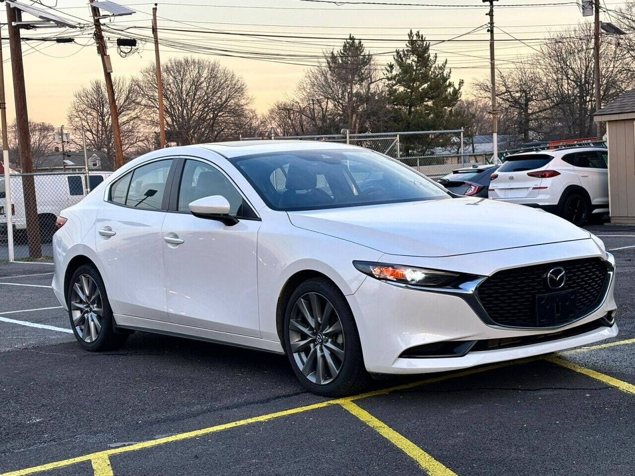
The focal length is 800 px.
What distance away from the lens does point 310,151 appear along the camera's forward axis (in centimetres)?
605

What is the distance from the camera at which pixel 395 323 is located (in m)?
4.39

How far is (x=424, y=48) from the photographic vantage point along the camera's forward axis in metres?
58.4

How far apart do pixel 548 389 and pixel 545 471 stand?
131 centimetres

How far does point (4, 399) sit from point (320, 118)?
6207cm

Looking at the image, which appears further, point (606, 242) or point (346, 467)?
point (606, 242)

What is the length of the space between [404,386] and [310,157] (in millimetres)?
1861

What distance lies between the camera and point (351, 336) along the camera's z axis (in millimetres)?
4578

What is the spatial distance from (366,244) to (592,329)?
1.51 meters

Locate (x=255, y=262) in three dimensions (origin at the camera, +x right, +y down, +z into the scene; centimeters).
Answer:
(-40, 16, 519)

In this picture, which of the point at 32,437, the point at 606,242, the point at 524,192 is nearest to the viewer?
the point at 32,437

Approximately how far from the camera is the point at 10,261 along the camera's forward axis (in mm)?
17500

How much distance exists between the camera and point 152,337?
741 centimetres

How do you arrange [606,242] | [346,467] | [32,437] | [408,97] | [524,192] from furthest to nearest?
[408,97] > [524,192] > [606,242] > [32,437] > [346,467]

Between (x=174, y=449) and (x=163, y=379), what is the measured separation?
163cm

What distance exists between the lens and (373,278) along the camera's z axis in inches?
175

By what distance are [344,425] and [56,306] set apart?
633cm

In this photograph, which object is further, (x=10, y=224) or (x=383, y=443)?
(x=10, y=224)

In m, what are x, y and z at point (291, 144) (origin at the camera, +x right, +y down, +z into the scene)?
(-0.20, -0.73, 6.23)

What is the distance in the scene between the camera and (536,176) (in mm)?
16719

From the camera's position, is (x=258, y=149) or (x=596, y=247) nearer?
(x=596, y=247)

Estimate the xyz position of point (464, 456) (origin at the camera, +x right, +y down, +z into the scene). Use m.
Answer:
(0.69, 1.02, 3.75)

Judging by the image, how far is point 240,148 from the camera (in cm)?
601
